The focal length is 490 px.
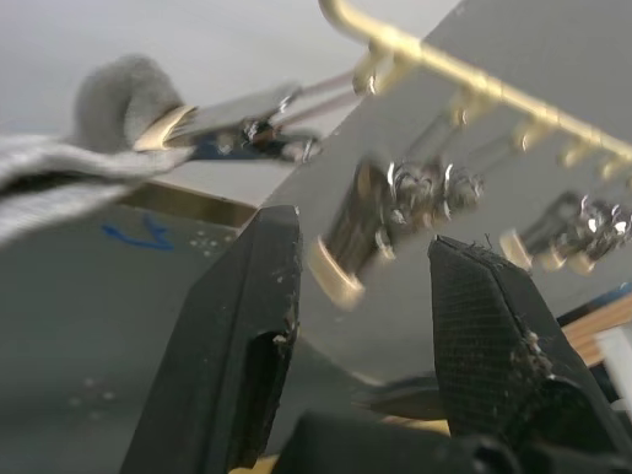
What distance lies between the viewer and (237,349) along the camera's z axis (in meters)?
0.062

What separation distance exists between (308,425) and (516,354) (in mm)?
34

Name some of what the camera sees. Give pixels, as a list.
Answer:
- grey sock [74, 157]

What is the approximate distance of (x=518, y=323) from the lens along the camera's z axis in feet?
0.227

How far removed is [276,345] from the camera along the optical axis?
0.066 metres

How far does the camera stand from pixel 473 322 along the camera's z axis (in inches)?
3.13

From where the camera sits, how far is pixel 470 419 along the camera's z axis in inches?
2.96

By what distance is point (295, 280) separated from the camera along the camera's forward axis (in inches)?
2.93

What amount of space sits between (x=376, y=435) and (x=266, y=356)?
0.073 ft

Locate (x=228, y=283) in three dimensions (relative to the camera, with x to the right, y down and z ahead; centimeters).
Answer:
(-1.3, 0.7, 7.1)

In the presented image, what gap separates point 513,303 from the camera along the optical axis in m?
0.072

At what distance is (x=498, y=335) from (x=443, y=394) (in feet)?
0.063

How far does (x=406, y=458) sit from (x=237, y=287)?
0.109 ft

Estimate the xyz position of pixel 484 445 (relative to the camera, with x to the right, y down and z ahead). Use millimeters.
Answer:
(17, 22, 50)

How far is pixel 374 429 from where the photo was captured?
0.162ft
